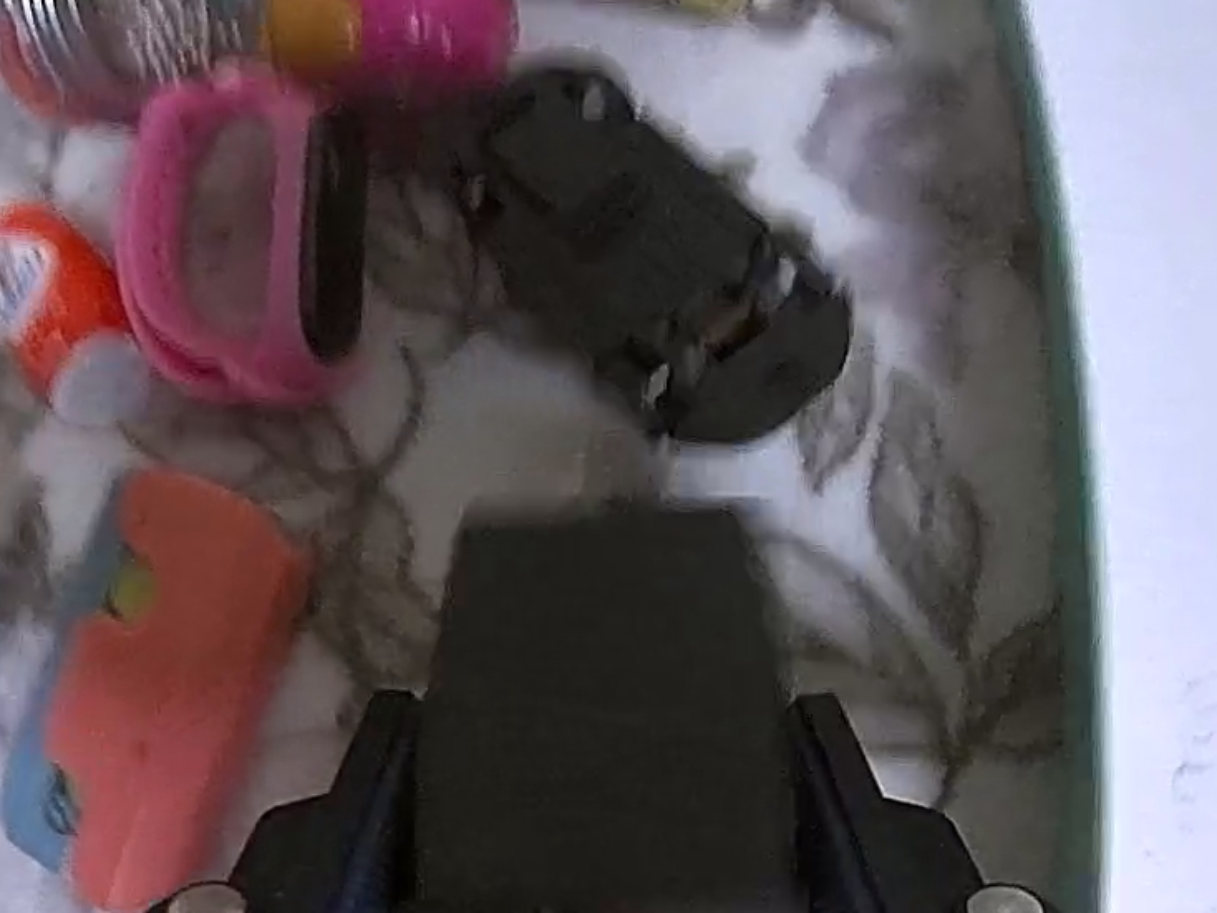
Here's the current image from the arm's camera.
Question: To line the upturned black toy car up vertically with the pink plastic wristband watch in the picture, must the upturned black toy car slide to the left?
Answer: yes

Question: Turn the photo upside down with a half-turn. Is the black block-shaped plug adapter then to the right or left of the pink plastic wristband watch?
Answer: left

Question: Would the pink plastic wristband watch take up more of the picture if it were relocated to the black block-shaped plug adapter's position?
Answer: yes

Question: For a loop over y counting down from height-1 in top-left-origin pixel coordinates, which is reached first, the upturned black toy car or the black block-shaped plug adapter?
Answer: the black block-shaped plug adapter

